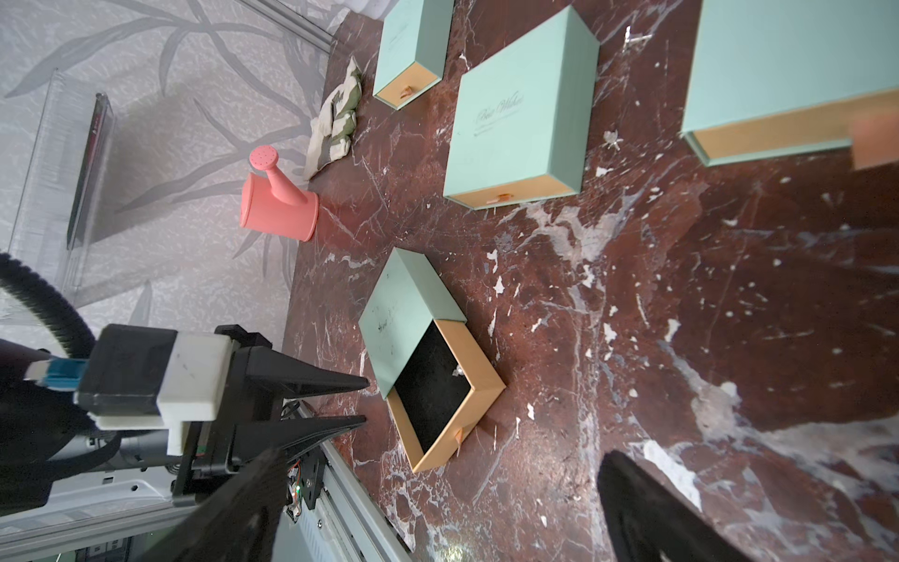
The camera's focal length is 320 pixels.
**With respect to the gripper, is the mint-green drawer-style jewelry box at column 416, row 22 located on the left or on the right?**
left

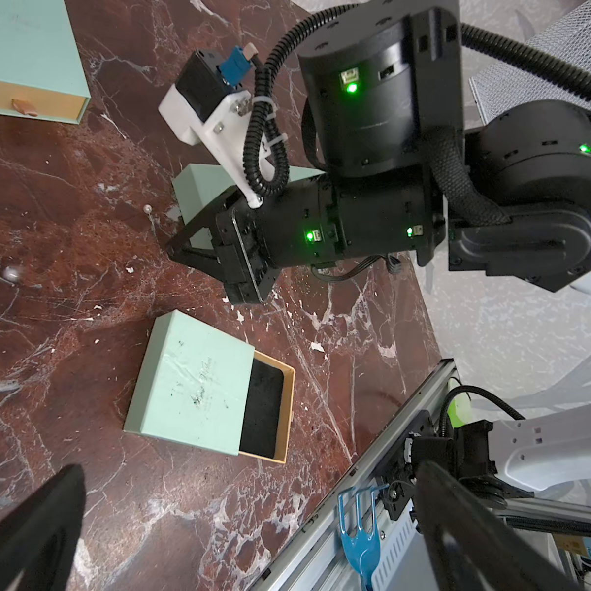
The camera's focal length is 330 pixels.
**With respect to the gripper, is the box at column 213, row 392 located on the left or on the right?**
left

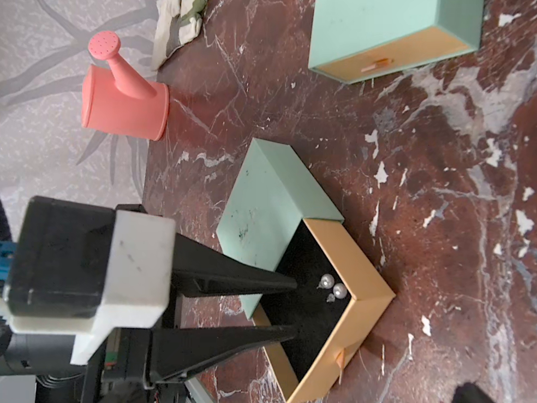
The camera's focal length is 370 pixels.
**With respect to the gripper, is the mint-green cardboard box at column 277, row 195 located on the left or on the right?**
left

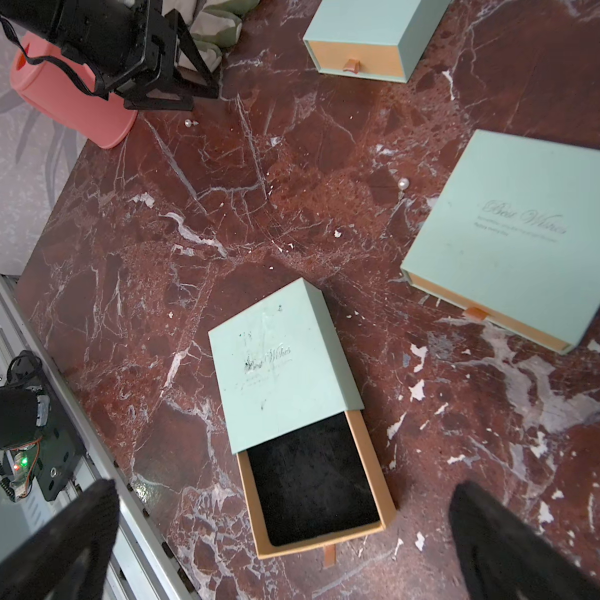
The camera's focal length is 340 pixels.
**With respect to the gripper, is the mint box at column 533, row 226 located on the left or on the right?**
right

